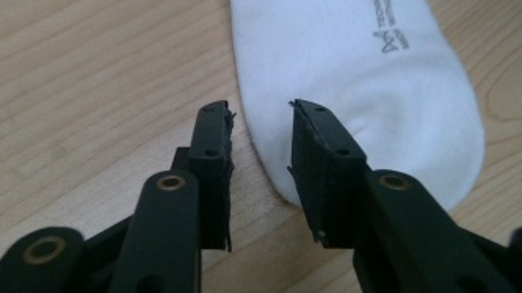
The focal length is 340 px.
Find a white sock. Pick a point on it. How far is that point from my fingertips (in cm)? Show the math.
Where the fingertips would meet: at (254, 132), depth ≈ 11.4 cm
White sock: at (342, 47), depth ≈ 12.2 cm
Ahead = object depth - fingertip depth = 12.2 - 11.4 = 0.8 cm
Right of the fingertips ≈ 3.2 cm
Down from the fingertips ≈ -3.0 cm
Total distance = √(ahead² + right² + down²) = √(0.8² + 3.2² + (-3.0)²) = 4.5 cm
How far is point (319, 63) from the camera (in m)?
0.118
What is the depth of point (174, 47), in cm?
14.1
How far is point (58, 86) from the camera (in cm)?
13.6
